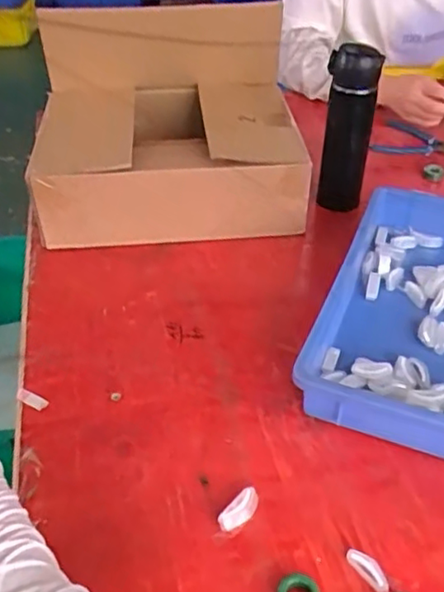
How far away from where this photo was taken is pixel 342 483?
0.52 m

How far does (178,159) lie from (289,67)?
0.47m

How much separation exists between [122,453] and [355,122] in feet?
1.70

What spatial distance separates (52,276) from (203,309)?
202 mm

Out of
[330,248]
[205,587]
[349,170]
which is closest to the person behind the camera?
[205,587]

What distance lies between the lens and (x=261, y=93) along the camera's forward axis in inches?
34.78

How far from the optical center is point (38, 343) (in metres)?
0.67

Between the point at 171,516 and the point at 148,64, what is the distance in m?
0.67

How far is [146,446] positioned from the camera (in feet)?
1.80

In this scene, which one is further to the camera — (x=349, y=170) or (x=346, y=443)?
(x=349, y=170)

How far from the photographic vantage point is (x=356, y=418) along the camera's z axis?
1.784 ft

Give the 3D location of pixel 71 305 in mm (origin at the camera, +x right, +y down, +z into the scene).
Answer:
(-175, 12, 703)

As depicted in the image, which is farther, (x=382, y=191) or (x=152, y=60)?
(x=152, y=60)

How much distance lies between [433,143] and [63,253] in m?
0.61

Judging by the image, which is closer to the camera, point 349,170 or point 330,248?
point 330,248

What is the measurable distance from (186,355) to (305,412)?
0.14m

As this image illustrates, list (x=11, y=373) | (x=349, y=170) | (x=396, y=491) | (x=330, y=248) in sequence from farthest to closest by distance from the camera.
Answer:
(x=11, y=373) → (x=349, y=170) → (x=330, y=248) → (x=396, y=491)

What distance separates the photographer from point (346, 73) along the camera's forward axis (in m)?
0.74

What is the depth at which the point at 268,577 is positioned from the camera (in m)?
0.46

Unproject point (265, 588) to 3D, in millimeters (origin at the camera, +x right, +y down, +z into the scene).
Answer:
(33, 219, 452)

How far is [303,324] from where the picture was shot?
65.5cm

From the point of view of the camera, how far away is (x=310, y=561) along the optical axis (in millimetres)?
469

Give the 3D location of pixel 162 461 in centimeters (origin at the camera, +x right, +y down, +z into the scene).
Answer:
(-5.3, 14.6, 53.5)
